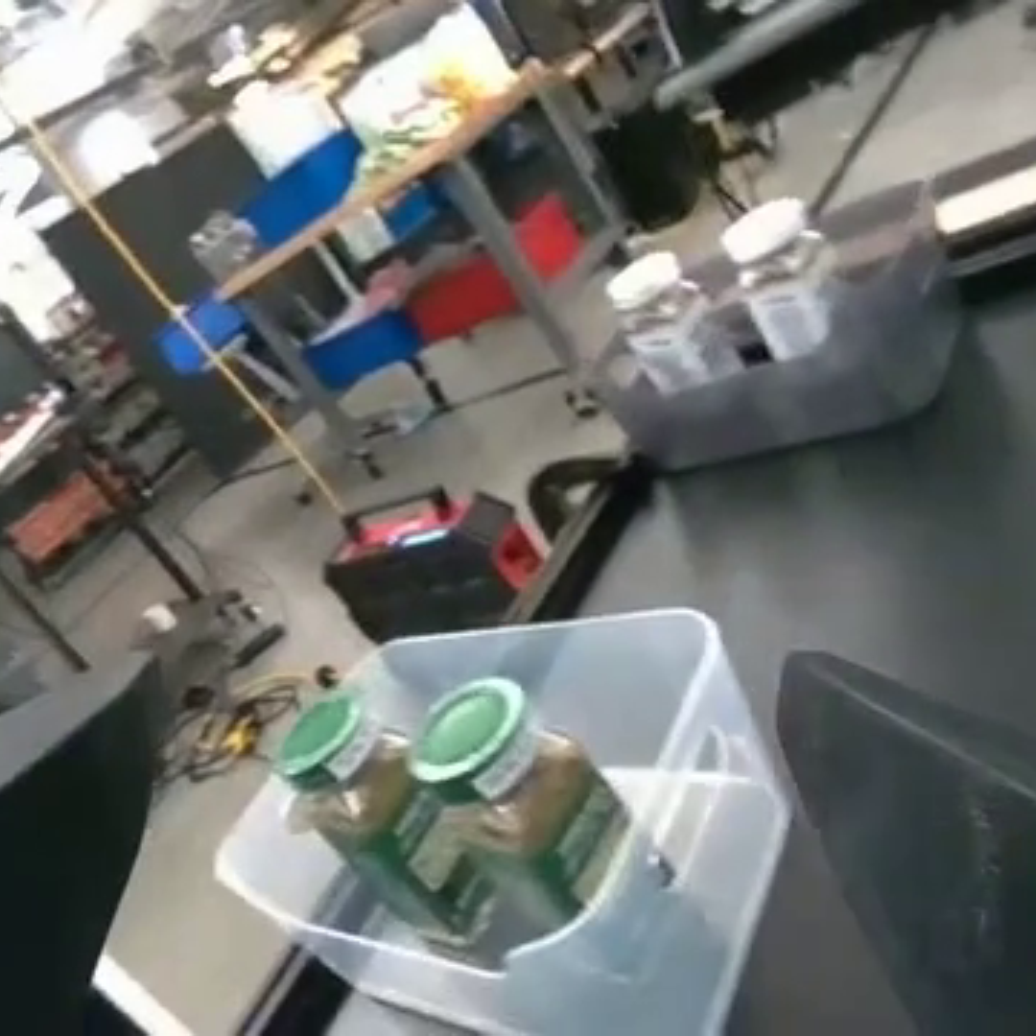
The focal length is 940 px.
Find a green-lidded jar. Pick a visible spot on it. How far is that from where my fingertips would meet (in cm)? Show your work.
Where the fingertips would meet: pixel (477, 689), depth ≈ 11.0 cm
Green-lidded jar: pixel (366, 807), depth ≈ 34.7 cm
Ahead = object depth − fingertip depth = 34.7 − 11.0 = 23.7 cm
Right of the fingertips ≈ -1.9 cm
Down from the fingertips ≈ 8.5 cm
Straight-line distance = √(ahead² + right² + down²) = √(23.7² + (-1.9)² + 8.5²) = 25.2 cm
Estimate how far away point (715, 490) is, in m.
0.56
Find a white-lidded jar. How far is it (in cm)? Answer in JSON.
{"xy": [781, 254], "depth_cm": 52.9}
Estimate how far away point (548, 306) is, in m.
3.10
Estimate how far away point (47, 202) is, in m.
5.23
